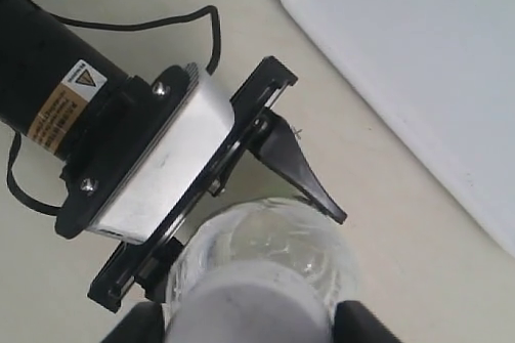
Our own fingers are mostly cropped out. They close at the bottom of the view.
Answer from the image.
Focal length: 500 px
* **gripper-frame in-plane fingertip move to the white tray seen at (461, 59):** Right by 0.137m; up by 0.044m.
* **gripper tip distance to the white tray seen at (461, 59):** 0.269m.
